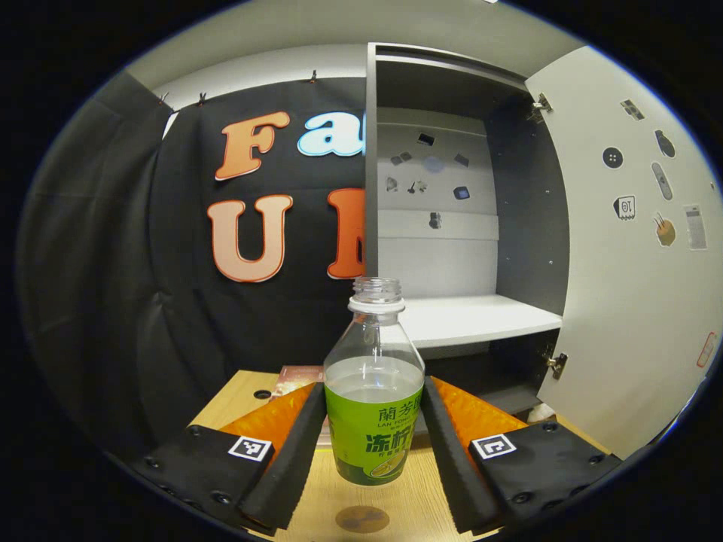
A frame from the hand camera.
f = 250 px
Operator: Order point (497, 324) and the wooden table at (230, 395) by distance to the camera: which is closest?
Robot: Point (497, 324).
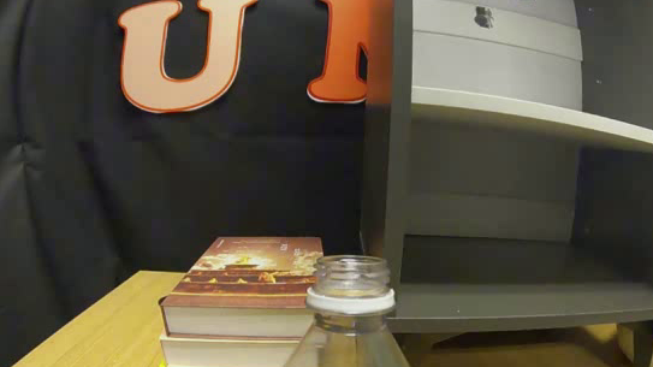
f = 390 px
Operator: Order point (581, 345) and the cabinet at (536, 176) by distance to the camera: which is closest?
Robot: Point (581, 345).
